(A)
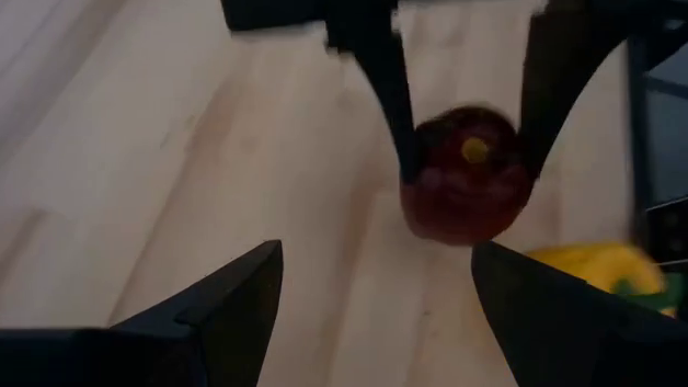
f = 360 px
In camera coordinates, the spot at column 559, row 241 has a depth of 257mm.
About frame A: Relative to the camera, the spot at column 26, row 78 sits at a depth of 275mm.
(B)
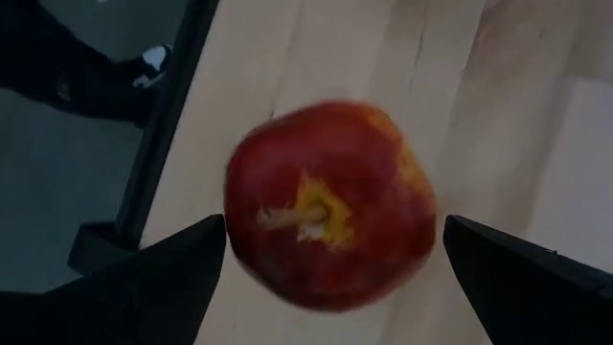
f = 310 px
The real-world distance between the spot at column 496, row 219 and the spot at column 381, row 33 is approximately 115mm.
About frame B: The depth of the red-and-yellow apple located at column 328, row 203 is 88mm.
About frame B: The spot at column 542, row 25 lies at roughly 156mm from the camera.
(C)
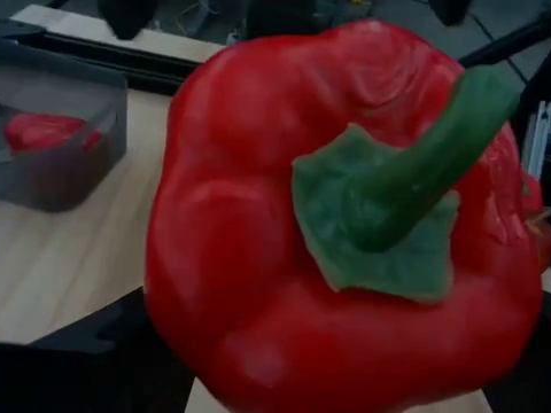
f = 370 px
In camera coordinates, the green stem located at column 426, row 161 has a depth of 55mm.
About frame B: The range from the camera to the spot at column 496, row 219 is 154mm.
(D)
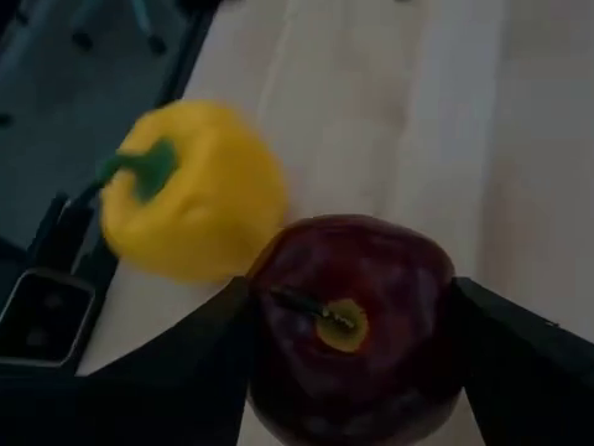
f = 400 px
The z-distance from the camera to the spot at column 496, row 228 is 182mm.
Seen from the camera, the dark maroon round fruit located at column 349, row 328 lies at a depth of 87mm.
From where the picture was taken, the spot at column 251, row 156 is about 154mm away.
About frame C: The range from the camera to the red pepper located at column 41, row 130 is 334mm.
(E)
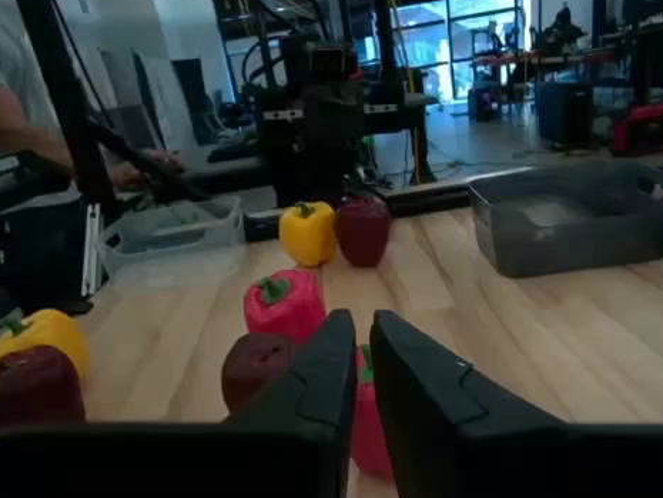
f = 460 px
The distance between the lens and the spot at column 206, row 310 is 553mm.
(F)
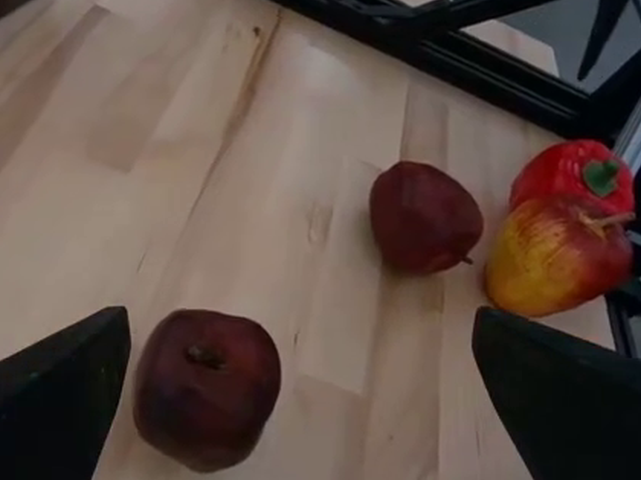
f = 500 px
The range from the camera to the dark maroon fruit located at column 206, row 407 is 182mm.
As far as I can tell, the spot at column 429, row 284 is 360mm from the camera.
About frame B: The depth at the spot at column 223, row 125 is 183mm.
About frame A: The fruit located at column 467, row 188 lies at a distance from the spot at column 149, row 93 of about 251mm.
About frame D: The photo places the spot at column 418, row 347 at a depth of 85mm.
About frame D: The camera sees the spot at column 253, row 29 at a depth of 277mm.
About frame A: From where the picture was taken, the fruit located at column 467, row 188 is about 162mm away.
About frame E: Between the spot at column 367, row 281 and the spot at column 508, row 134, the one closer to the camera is the spot at column 367, row 281.
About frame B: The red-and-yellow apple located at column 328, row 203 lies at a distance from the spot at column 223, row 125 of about 116mm.
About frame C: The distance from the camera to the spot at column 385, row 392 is 60mm.
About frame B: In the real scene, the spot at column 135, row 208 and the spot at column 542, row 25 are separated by 246mm, point to point.
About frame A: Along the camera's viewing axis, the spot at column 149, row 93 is 279mm out.
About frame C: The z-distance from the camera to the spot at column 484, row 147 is 54mm.
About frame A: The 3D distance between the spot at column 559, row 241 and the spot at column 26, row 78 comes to 423mm.
